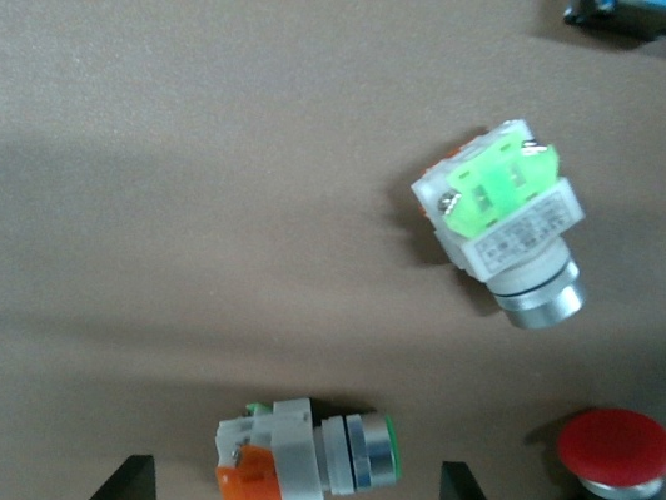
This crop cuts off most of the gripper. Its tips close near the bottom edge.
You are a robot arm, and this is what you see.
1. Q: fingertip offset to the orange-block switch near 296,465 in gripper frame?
left: 1mm; up: 10mm; back: 3mm
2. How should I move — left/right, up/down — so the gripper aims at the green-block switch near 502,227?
right: 60mm; up: 87mm
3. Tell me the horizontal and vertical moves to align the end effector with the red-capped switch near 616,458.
right: 113mm; up: 7mm
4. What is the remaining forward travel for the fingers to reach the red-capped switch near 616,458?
approximately 8mm
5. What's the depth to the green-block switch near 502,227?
approximately 139mm
